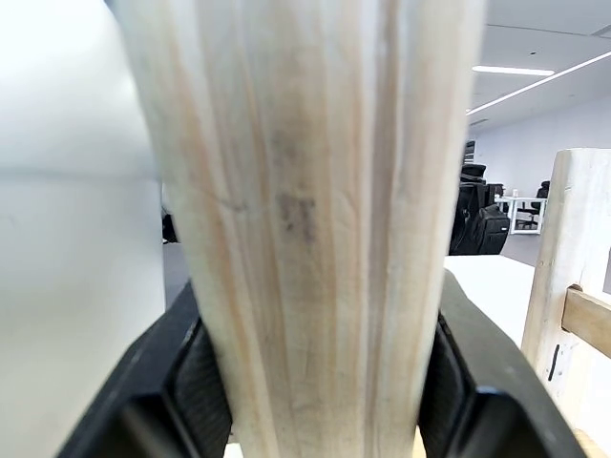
Of pixel (572, 237) and pixel (353, 411), the camera is farther from pixel (572, 237).
Between pixel (376, 412) and pixel (572, 237), the distance is 18.8 cm.
Pixel (594, 287) and pixel (452, 192) are 20.1 cm apart.
